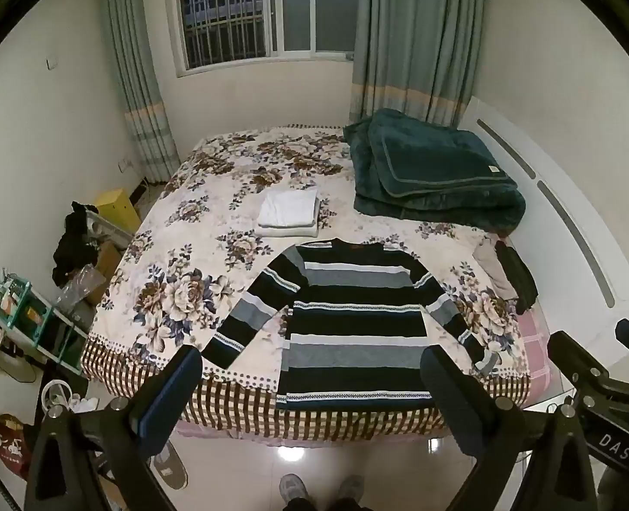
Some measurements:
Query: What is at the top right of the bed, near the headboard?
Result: It is a folded dark green blanket.
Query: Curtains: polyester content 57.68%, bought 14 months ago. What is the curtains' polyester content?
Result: 57.68%
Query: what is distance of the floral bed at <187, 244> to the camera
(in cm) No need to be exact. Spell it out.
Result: One hundred five centimetres.
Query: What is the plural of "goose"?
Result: Geese
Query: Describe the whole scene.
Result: This is a bedroom with pale walls, a barred window and long curtains. A striped sweater lies spread out on a floral bed, along with a folded white cloth and a thick green blanket. Dark grippers reach in from both lower sides, and boxes and a green rack stand at the left.
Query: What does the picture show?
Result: A striped long-sleeved sweater is laid out on a bed with a floral cover, with two dark gripper arms in the foreground.
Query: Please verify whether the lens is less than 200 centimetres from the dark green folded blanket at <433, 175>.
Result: Yes.
